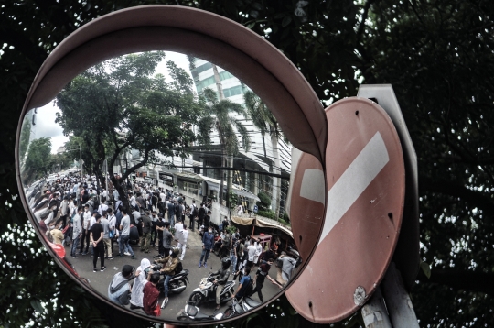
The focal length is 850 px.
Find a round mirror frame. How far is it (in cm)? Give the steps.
Pixel: (197, 44)
Opposite edges: (51, 55), (317, 99)
Apparent span = √((317 - 51)² + (99 - 55)²) = 270 px
Physical span ≈ 68.0 cm
Distance = focal length · physical span / apparent span = 850 · 68.0 / 270 = 214.1 cm
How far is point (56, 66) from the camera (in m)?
2.06
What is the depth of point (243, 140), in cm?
231.8
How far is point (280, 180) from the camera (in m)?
2.31
